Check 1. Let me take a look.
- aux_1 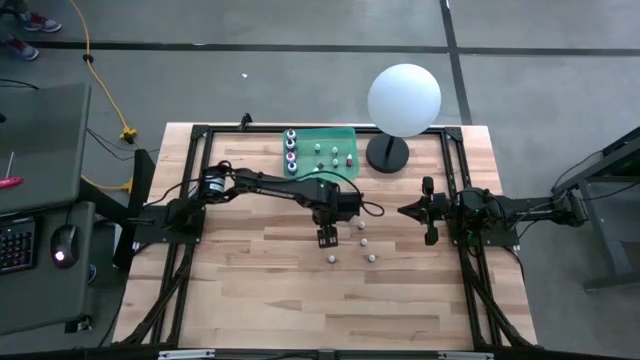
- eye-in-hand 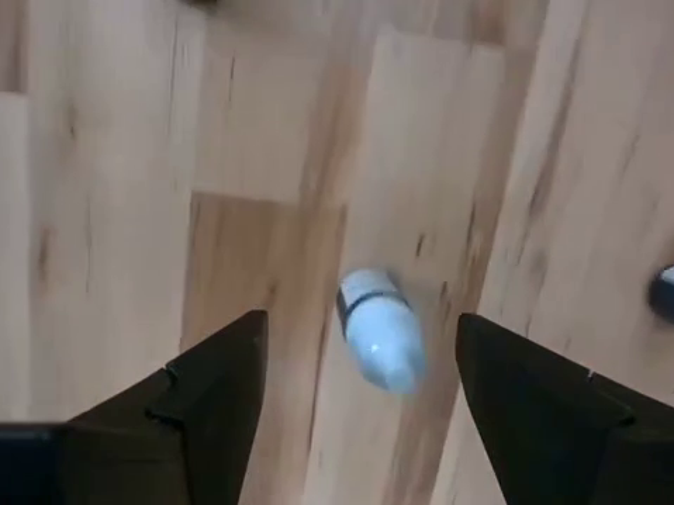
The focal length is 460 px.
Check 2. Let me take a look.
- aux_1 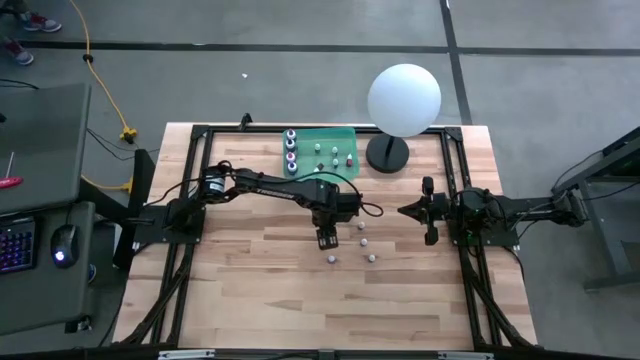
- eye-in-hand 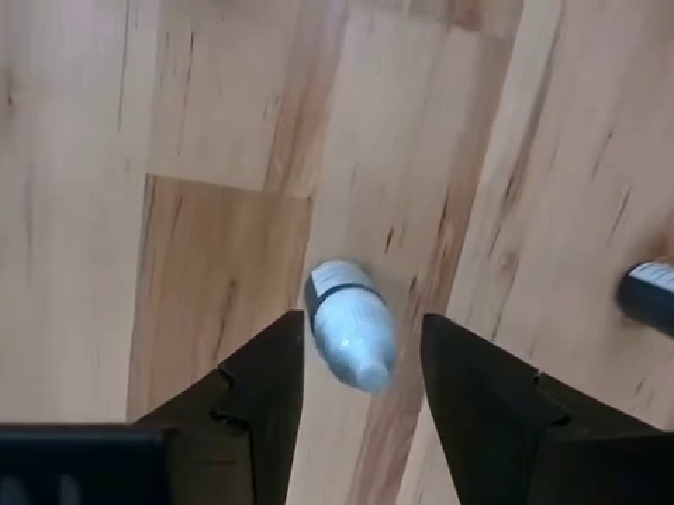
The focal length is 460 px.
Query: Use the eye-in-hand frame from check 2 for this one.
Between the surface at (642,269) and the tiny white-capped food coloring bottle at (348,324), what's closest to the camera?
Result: The tiny white-capped food coloring bottle at (348,324).
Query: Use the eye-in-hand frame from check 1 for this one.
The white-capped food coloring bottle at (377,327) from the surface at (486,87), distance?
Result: 7.2 cm.
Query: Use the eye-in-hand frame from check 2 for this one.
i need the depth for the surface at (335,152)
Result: 11.9 cm.
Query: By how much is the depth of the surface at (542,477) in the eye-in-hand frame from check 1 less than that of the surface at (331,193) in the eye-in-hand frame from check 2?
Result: 4.8 cm.
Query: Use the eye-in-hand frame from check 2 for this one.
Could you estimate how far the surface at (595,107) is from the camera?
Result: 12.6 cm.
